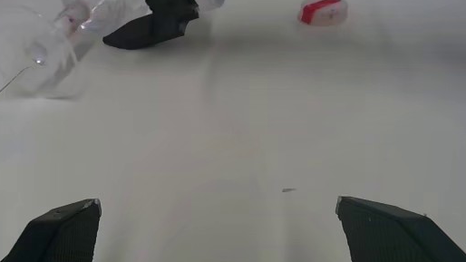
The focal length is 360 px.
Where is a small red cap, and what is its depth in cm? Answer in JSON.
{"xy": [323, 11], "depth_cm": 30.3}
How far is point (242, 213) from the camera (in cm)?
17.3
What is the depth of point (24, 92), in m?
0.276
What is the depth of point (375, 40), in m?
0.280
